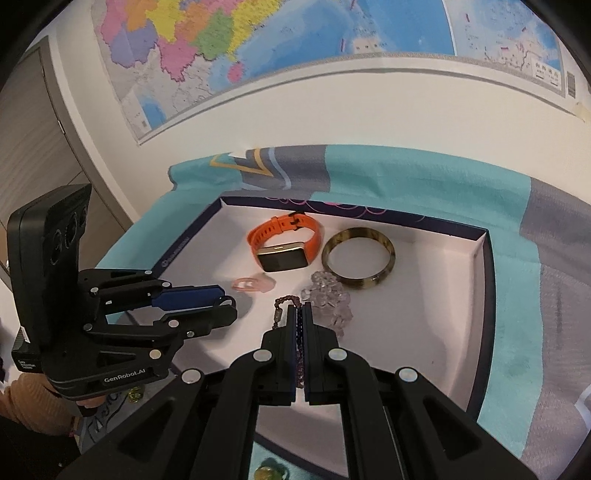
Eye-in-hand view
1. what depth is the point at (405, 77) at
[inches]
The point at (405, 77) sits about 6.1 inches away.
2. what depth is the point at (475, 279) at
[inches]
The point at (475, 279) sits about 5.4 inches away.
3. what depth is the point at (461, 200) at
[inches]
The point at (461, 200) sits about 7.7 inches away.
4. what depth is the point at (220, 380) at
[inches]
The point at (220, 380) sits about 2.7 inches away.
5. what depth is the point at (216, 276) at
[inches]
The point at (216, 276) sits about 8.6 inches away.
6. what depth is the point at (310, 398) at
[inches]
The point at (310, 398) sits about 2.5 inches away.
